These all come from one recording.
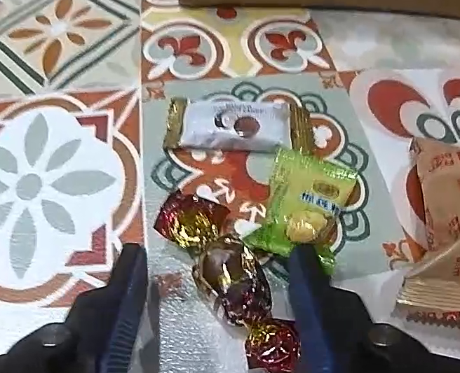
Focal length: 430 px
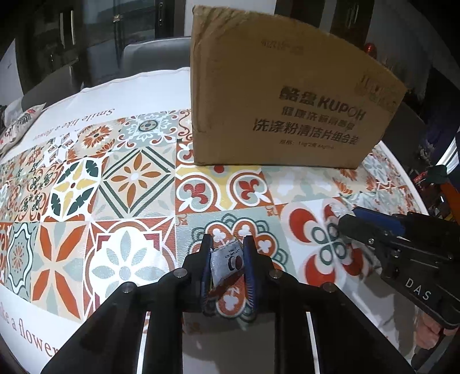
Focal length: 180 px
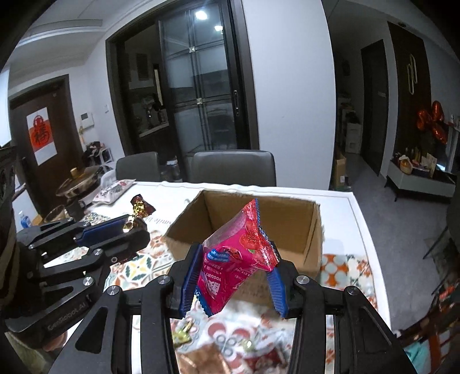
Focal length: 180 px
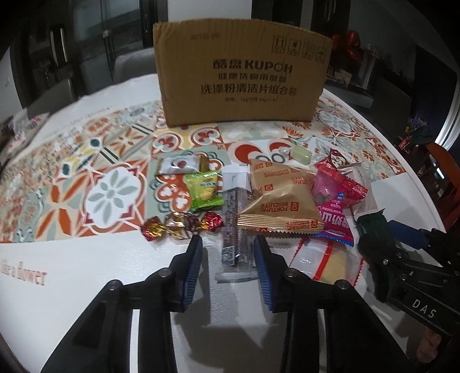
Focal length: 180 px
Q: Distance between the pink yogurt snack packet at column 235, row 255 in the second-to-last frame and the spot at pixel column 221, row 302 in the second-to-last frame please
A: 0.035 m
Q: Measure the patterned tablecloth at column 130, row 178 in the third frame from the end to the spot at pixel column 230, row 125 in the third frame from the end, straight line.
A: 0.116 m
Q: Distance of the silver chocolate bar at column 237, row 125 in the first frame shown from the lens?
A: 0.160 m
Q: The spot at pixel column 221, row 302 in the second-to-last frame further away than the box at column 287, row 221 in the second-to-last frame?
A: no
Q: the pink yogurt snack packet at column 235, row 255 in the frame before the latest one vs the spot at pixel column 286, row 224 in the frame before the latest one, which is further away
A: the spot at pixel column 286, row 224 in the frame before the latest one
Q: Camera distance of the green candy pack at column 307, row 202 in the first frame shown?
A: 0.139 m
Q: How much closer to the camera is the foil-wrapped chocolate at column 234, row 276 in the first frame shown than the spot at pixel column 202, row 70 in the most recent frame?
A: 0.050 m
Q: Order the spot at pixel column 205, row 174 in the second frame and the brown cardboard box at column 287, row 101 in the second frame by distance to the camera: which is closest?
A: the brown cardboard box at column 287, row 101 in the second frame
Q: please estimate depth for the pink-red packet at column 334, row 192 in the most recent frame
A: 0.131 m
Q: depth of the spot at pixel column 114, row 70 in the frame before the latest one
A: 1.247 m
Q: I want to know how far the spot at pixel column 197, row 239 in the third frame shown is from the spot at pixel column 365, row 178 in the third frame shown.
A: 2.542 m
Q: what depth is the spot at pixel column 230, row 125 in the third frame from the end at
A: 0.140 m
